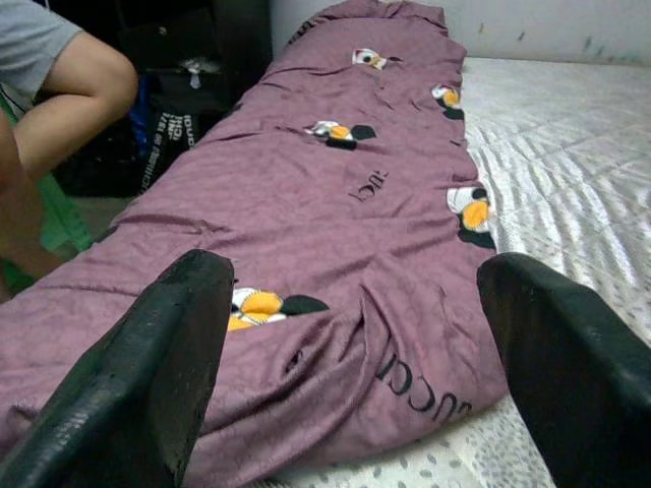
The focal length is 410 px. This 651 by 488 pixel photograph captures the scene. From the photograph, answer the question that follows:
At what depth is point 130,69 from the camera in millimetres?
933

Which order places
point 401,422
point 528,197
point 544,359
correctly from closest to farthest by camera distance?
1. point 544,359
2. point 401,422
3. point 528,197

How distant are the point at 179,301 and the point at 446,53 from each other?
122.4 cm

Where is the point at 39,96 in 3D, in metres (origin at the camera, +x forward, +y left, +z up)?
(0.882, 0.603, 0.304)

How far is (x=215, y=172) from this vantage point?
2.186 ft

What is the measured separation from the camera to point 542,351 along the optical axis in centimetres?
7.6

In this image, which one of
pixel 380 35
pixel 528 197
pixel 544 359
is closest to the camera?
pixel 544 359

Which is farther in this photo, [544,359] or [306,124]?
[306,124]

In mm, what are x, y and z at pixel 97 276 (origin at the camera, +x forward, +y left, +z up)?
(450, 246, -40)

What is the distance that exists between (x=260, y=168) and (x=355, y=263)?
29.0 centimetres

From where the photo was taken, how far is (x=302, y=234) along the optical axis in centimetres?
50.4

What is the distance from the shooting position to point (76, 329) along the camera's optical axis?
38.1 cm

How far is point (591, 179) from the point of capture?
0.671 meters

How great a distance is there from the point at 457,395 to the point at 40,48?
98.1 cm

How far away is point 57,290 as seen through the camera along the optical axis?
431mm

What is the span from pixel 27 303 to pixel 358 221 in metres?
0.367

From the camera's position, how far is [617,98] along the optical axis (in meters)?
0.993

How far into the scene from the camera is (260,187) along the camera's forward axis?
61.9 centimetres

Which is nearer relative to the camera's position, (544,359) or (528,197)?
(544,359)

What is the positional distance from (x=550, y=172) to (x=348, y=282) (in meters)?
0.465

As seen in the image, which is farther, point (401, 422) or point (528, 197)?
point (528, 197)

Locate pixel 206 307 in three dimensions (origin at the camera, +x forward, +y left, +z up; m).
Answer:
(0.082, 0.023, -0.013)

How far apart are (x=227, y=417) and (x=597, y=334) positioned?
0.810 feet
